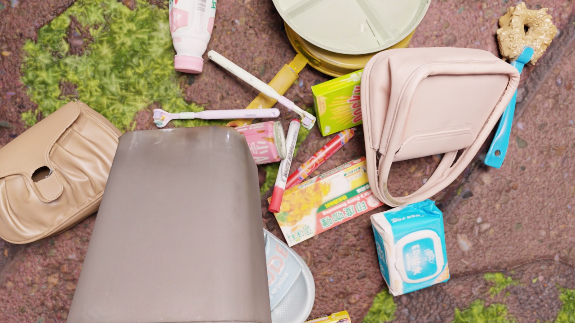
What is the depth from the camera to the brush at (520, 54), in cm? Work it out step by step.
Edge pixels: (546, 8), (484, 159)
True span across the line of sight ~ 24.1 cm
Span in the image = sqrt((546 - 484)**2 + (159 - 8)**2) = 163 px
Focal length ~ 410 px
Depth = focal length * true span / span in the image = 410 * 24.1 / 163 = 60.6 cm
